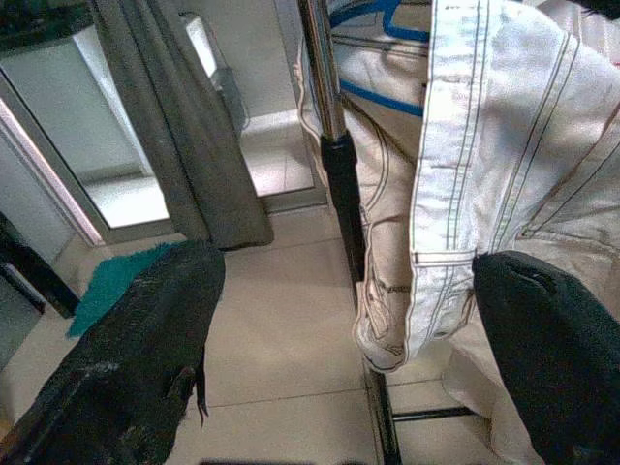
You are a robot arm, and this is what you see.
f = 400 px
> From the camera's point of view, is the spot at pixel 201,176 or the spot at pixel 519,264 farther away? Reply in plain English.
Between the spot at pixel 519,264 and the spot at pixel 201,176, the more distant from the lens is the spot at pixel 201,176.
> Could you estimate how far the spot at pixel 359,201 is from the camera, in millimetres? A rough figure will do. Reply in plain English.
Looking through the camera, the spot at pixel 359,201 is about 394 millimeters away.
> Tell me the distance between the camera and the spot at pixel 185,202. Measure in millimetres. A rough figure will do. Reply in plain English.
The range from the camera to the spot at pixel 185,202 is 1140 millimeters.
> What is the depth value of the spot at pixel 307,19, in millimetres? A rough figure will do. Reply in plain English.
The range from the camera to the spot at pixel 307,19 is 277 millimeters.
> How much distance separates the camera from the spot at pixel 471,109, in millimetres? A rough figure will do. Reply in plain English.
The estimated depth of the spot at pixel 471,109 from the camera is 261 millimeters.
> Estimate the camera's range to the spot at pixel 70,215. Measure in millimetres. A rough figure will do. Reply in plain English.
From where the picture was taken, the spot at pixel 70,215 is about 1368 millimeters away.
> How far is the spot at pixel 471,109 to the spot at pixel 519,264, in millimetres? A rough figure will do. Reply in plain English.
The direct distance between the spot at pixel 471,109 and the spot at pixel 519,264 works out to 205 millimeters.
